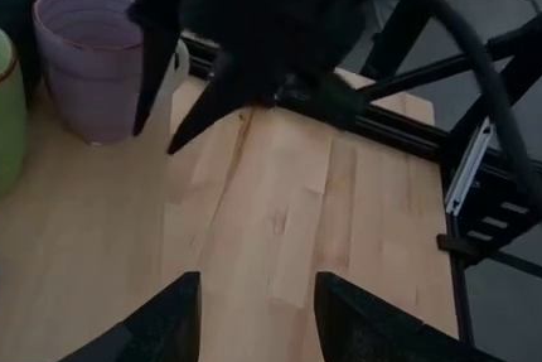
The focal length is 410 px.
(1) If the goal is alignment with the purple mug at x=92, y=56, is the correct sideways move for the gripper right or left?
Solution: left
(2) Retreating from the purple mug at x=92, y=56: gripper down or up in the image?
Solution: down
